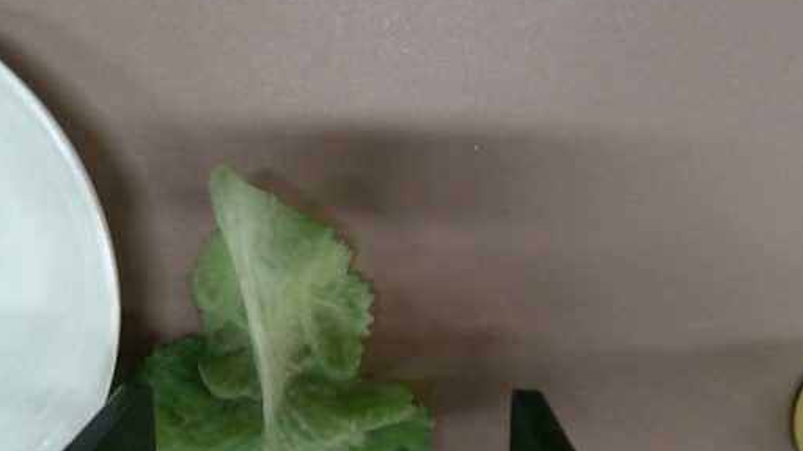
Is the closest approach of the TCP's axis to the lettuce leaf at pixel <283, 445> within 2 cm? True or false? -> False
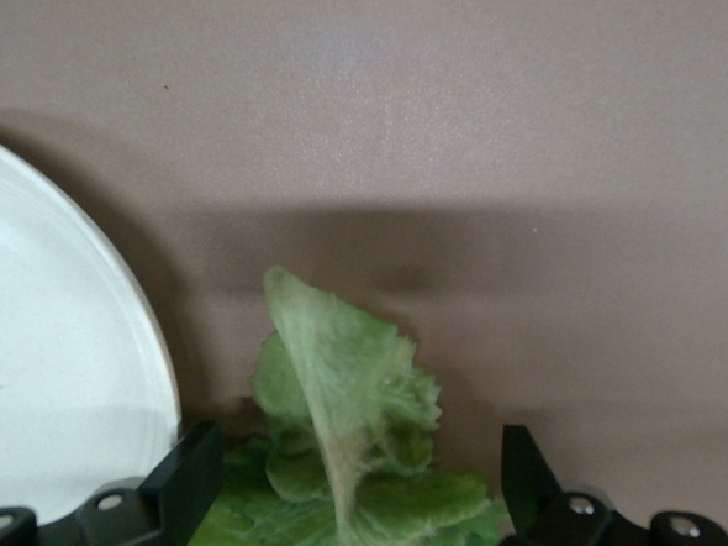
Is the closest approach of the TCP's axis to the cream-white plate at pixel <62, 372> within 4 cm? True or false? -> False
